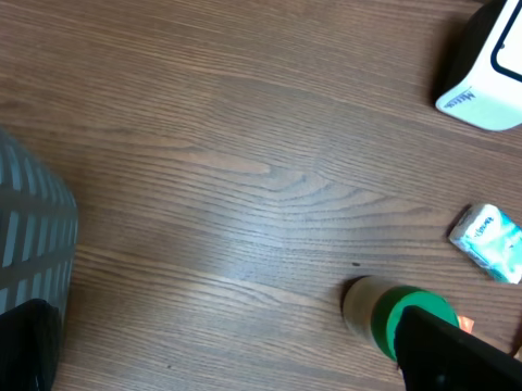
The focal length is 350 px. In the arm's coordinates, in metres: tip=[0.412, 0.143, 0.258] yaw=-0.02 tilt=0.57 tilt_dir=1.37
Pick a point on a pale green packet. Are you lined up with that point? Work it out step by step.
Pale green packet: pixel (486, 235)
Going straight down, the gripper lands at: (193, 256)
Error right in the image ≈ 0.302 m
Error up in the image ≈ 0.024 m
Image right, in the arm's axes = (cos(yaw), sin(yaw)) = (cos(-0.02), sin(-0.02)) = (1.000, -0.020)
Image up, in the arm's axes = (-sin(yaw), cos(yaw)) = (0.020, 1.000)
Move = error right · image right + error up · image up = 0.302 · (1.000, -0.020) + 0.024 · (0.020, 1.000) = (0.302, 0.018) m
Goal = tip + move = (0.412, 0.143) + (0.302, 0.018) = (0.714, 0.161) m
Distance to move = √(0.302² + 0.018²) = 0.303 m
Lined up (within 0.02 m)? 0.303 ≥ 0.02, so no
